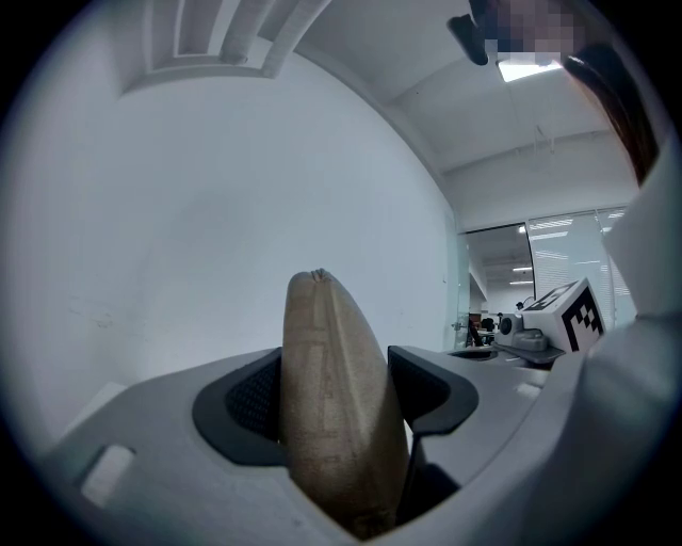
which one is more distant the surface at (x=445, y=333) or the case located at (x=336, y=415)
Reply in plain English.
Of the two, the surface at (x=445, y=333) and the case located at (x=336, y=415), the farther is the surface at (x=445, y=333).
